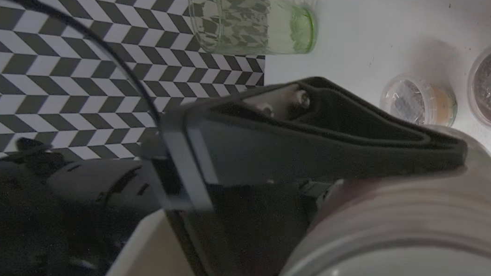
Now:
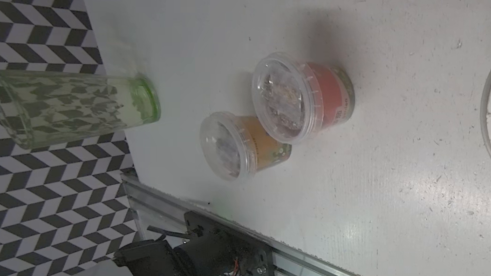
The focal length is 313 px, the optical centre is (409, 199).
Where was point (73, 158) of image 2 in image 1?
[214, 65]
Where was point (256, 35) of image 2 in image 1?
[459, 4]
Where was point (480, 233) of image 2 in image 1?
out of view
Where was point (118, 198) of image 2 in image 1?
hidden
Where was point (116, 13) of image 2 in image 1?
out of view
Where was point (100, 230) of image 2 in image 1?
hidden
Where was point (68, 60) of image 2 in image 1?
out of view
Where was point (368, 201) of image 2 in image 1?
out of view
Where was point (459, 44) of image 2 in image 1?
out of view
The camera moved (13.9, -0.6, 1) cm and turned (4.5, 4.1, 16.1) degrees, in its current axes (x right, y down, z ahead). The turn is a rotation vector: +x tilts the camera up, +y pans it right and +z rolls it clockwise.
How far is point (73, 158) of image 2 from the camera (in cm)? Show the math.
Same point in image 1: (214, 65)
Lens distortion: small, but non-square pixels can throw off triangulation
Estimated depth ~ 52.7 cm
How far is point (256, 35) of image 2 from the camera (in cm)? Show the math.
Same point in image 1: (459, 4)
Lens distortion: small, but non-square pixels can throw off triangulation
Estimated depth ~ 33.1 cm
